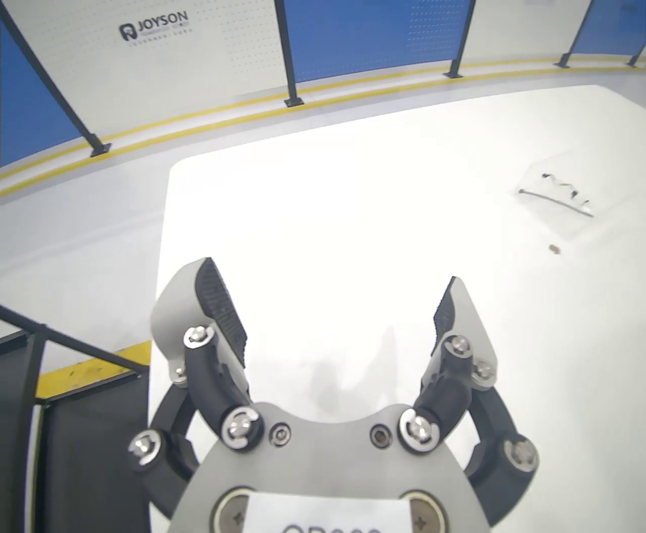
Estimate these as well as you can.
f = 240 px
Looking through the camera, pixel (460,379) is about 3.0 inches away.
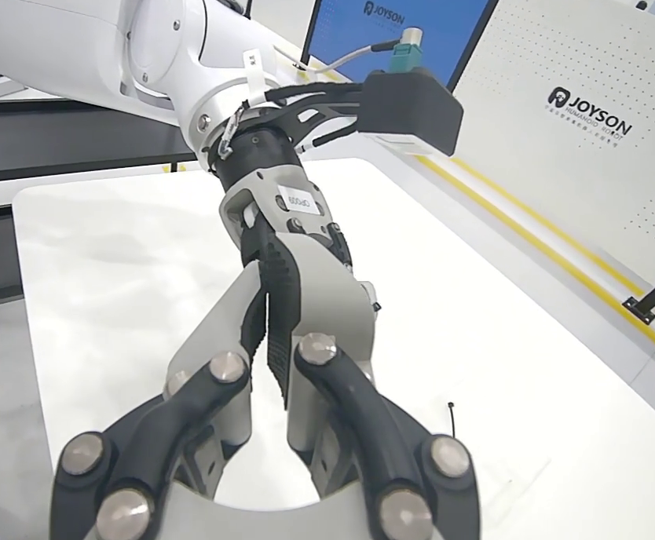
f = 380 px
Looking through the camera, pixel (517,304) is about 21.5 inches away.
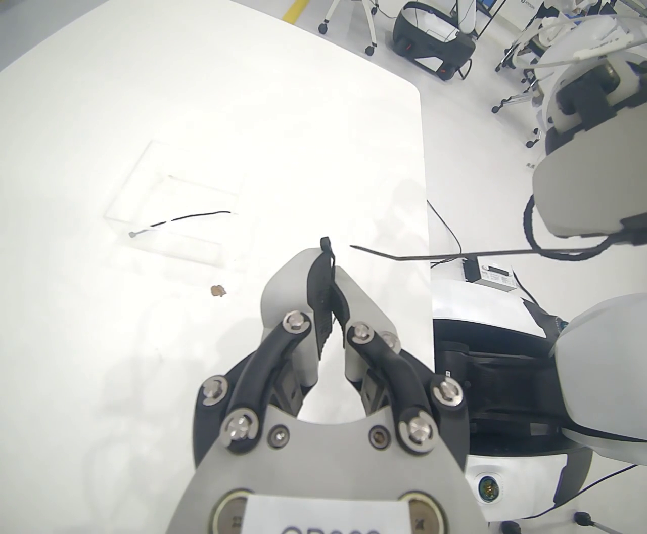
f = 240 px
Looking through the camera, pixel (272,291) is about 4.2 inches away.
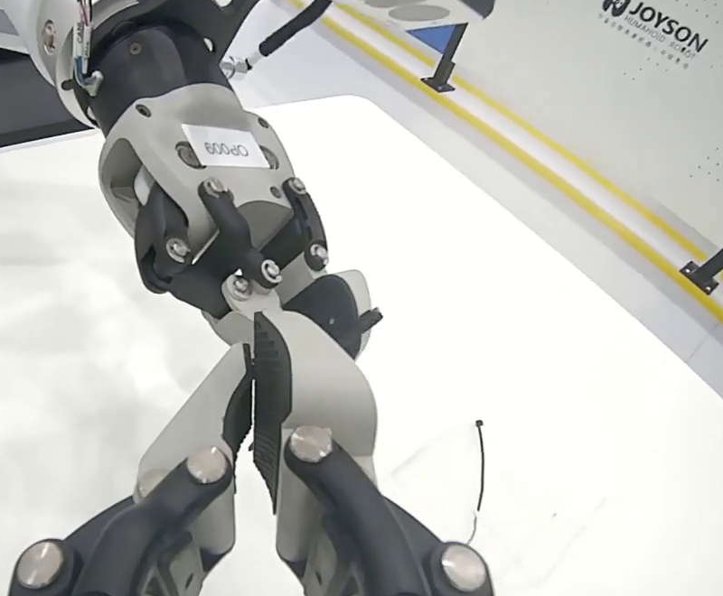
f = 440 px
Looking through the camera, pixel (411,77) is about 78.9 inches away.
